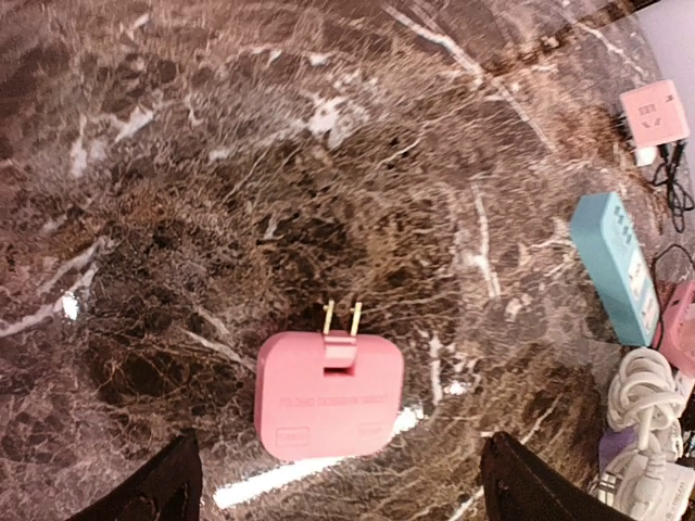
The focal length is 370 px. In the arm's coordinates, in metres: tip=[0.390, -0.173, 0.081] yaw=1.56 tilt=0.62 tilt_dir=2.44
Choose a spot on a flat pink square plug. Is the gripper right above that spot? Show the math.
Flat pink square plug: at (328, 396)
Going straight down, the gripper lands at: (288, 401)
Offset right in the image ≈ 0.018 m
Offset up in the image ≈ 0.000 m
Image right, in the arm's axes = (cos(yaw), sin(yaw)) = (cos(1.56), sin(1.56)) = (0.011, 1.000)
Image up, in the arm's axes = (-sin(yaw), cos(yaw)) = (-1.000, 0.011)
Move = offset right × image right + offset up × image up = 0.018 × (0.011, 1.000) + 0.000 × (-1.000, 0.011) = (0.000, 0.018) m
New position = tip + move = (0.390, -0.173) + (0.000, 0.018) = (0.390, -0.155) m
Length of the move = √(0.000² + 0.018²) = 0.018 m
Lined up (within 0.02 m)? 0.018 < 0.02, so yes
